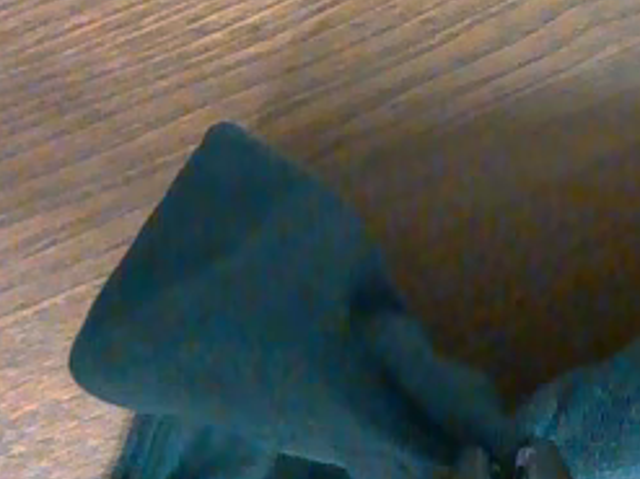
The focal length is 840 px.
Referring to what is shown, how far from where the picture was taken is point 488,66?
23.6cm

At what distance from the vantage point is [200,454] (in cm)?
24.3

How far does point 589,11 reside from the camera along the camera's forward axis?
23.4cm

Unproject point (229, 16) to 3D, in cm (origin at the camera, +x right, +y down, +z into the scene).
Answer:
(-2.4, -6.1, 23.7)

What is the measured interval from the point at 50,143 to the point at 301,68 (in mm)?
68

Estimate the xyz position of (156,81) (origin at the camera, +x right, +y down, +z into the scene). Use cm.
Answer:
(-4.2, -4.3, 23.9)

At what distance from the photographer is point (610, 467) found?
0.731 feet

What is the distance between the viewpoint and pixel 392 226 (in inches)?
9.50

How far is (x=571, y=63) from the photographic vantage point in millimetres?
236

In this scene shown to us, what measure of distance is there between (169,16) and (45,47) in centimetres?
3.2

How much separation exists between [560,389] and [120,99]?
142 mm

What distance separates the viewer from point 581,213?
0.239 meters

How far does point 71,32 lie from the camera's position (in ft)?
0.783

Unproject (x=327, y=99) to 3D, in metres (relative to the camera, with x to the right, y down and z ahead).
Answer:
(0.003, -0.039, 0.238)

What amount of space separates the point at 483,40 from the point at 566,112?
0.032 meters

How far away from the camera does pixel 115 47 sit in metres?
0.239

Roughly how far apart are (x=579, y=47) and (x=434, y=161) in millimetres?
55
